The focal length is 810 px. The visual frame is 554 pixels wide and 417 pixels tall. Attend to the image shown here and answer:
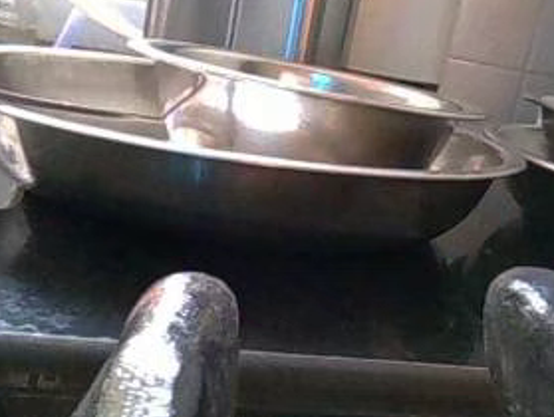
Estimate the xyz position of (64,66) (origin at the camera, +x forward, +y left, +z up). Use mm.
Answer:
(331, 89, 59)

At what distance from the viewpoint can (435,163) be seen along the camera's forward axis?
27.8cm

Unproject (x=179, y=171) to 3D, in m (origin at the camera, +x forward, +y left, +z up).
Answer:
(0.197, 0.025, 0.009)

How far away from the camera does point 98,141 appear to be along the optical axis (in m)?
0.197

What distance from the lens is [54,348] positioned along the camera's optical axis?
0.165 metres

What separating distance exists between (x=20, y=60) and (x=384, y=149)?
0.491 ft

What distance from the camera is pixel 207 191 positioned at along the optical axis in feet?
0.660

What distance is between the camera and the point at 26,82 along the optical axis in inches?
12.10

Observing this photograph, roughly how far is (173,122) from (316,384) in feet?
0.440

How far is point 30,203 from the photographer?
0.786ft

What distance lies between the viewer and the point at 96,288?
19.2 cm

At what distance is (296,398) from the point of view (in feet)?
0.576

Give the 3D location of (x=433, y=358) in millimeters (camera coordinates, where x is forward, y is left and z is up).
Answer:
(189, -37, -36)

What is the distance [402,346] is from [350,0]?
284mm

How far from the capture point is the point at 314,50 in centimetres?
43.2
